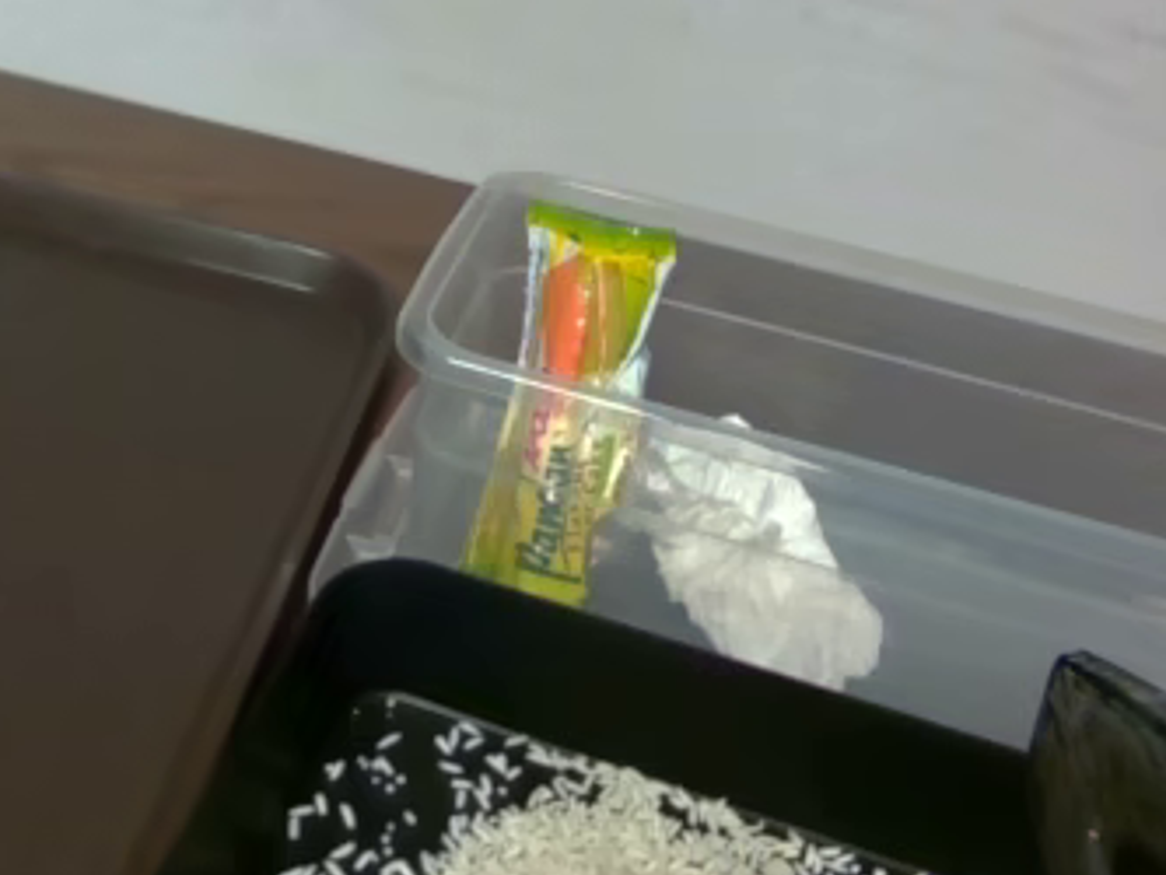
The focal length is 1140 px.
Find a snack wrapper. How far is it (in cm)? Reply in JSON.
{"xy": [604, 260], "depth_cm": 35.0}
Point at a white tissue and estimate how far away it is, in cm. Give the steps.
Pixel: (765, 593)
Opposite edges: (679, 600), (818, 519)
Size in the image = √((818 − 679)² + (600 − 519)²) = 161 px
Actual size ≈ 4.6 cm
Depth = focal length × actual size / size in the image = 1140 × 4.6 / 161 = 32.6 cm
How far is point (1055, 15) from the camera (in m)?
0.51
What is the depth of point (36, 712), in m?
0.29
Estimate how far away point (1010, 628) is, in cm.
33.9
